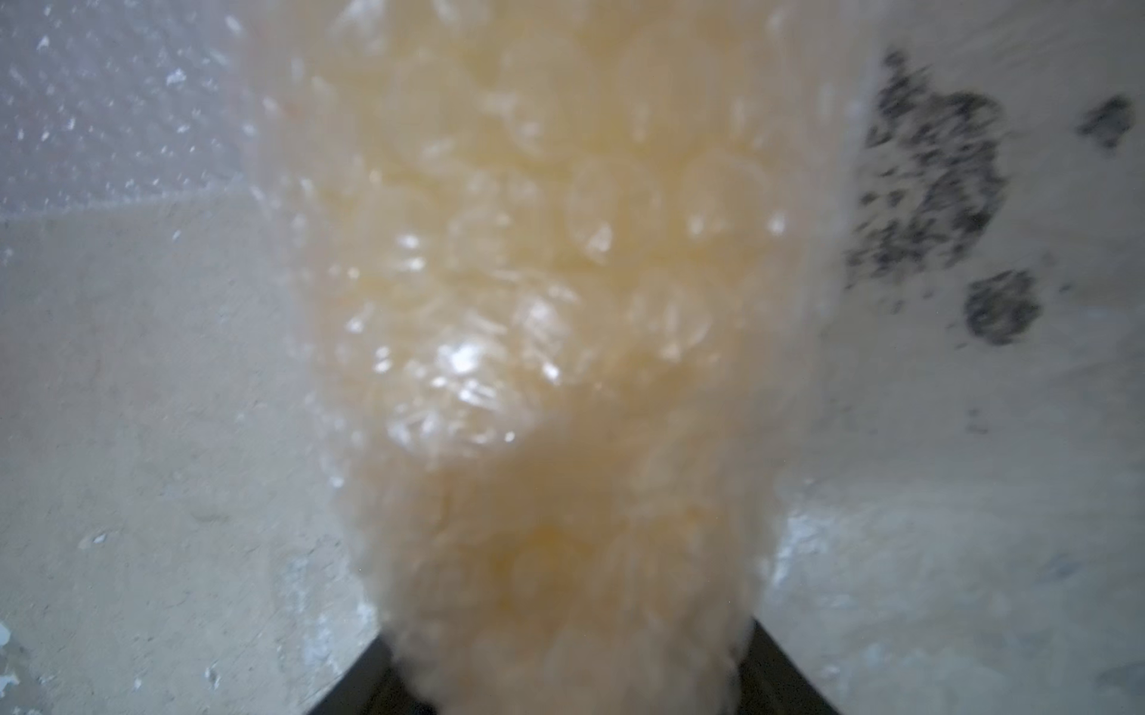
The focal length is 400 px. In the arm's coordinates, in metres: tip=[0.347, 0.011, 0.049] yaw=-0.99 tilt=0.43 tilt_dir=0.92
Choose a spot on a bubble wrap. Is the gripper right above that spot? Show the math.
Bubble wrap: at (113, 127)
Where the gripper would land: (589, 513)
Gap right in the image ≈ -0.175 m
Gap up in the image ≈ 0.124 m
Image right, in the arm's axes = (cos(yaw), sin(yaw)) = (cos(-0.99), sin(-0.99)) = (0.549, -0.836)
Image up, in the arm's axes = (-sin(yaw), cos(yaw)) = (0.836, 0.549)
Move = gap right · image right + gap up · image up = -0.175 · (0.549, -0.836) + 0.124 · (0.836, 0.549) = (0.008, 0.214) m
New position = tip + move = (0.347, 0.011) + (0.008, 0.214) = (0.355, 0.225) m
Length of the move = √(0.008² + 0.214²) = 0.214 m
Lined up (within 0.02 m)? 0.214 ≥ 0.02, so no
